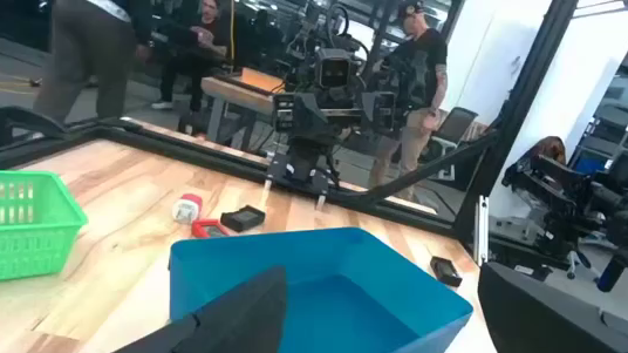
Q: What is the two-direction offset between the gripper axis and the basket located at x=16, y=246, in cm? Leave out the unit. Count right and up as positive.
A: -28.4, -7.3
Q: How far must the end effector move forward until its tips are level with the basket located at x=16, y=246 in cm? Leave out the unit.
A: 17.9
